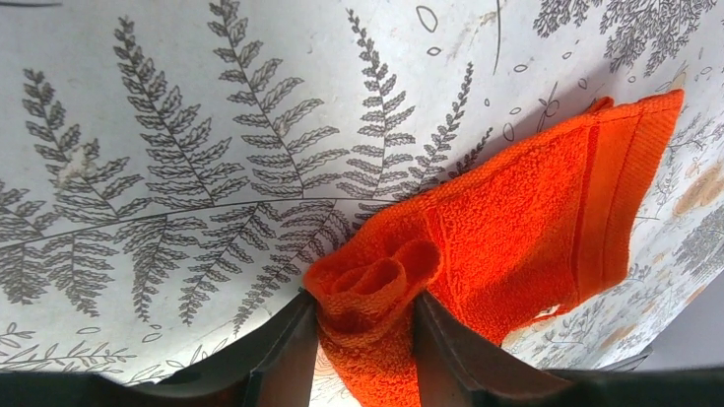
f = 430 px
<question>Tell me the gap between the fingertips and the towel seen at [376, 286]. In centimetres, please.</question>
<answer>The gap is 2.0 cm.</answer>
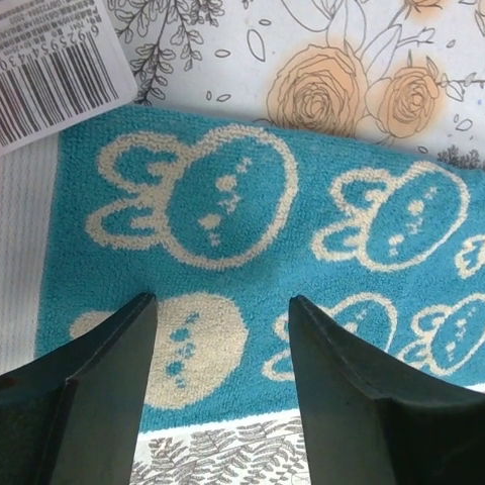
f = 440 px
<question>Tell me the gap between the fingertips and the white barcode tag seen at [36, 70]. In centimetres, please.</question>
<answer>The gap is 8.9 cm.</answer>
